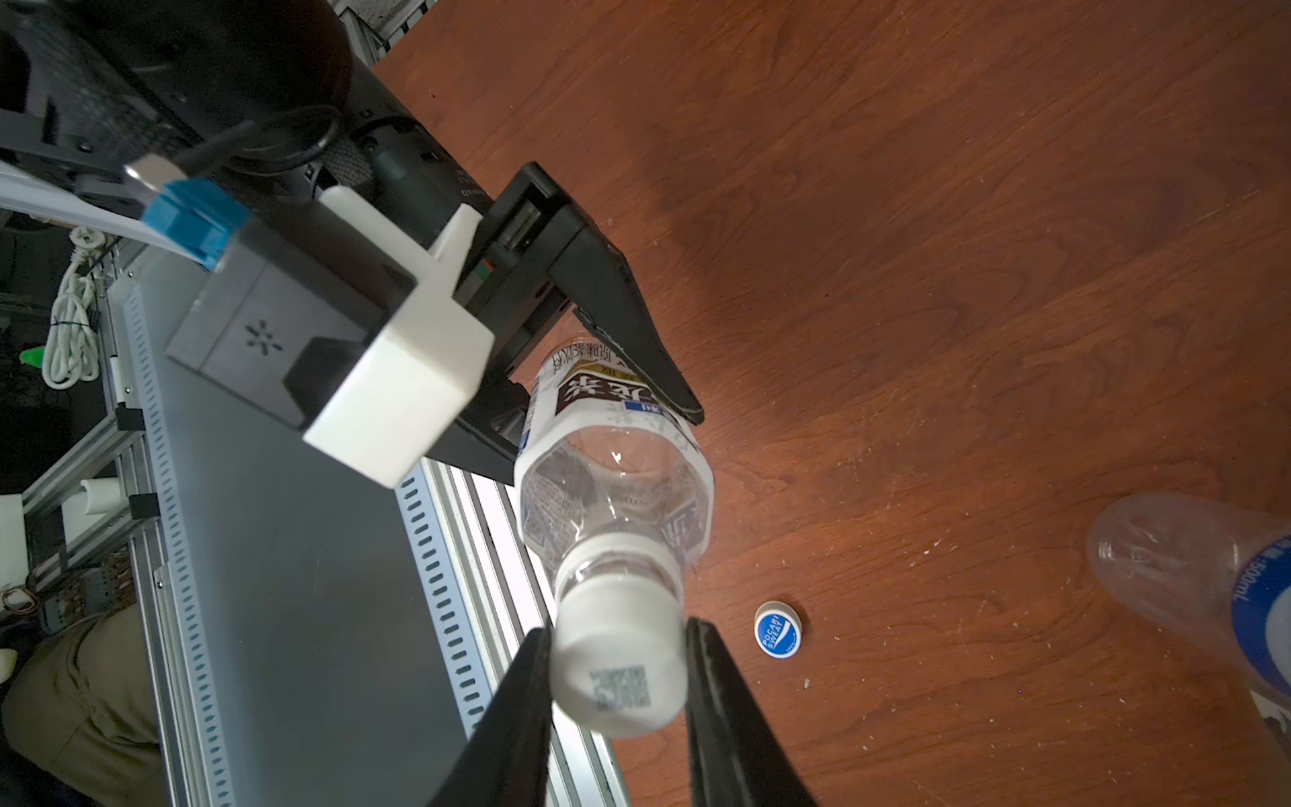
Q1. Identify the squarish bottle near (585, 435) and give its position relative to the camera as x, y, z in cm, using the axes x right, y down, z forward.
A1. -1.2, 1.2, 14.3

